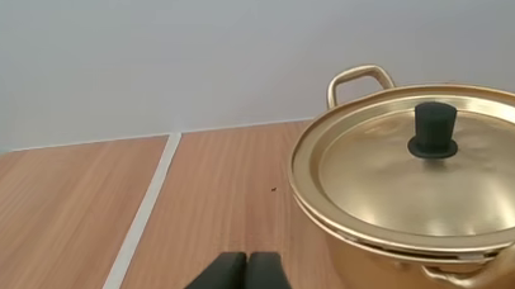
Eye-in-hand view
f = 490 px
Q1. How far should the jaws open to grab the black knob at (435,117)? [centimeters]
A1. approx. 2.0 centimeters

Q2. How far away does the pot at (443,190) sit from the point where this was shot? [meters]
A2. approx. 0.250 meters

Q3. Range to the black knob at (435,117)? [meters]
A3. approx. 0.265 meters

